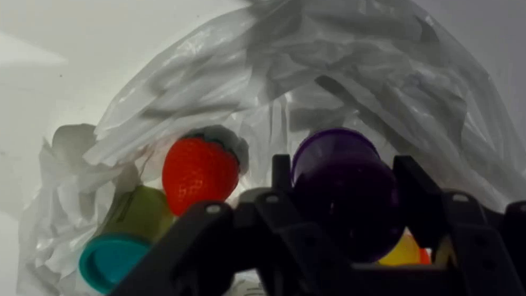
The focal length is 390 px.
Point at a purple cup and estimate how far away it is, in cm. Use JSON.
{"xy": [345, 187], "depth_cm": 14.5}
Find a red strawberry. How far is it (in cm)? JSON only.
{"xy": [199, 174], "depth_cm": 21.7}
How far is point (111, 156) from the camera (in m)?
0.206
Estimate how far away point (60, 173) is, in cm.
20.0
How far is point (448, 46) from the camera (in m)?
0.213
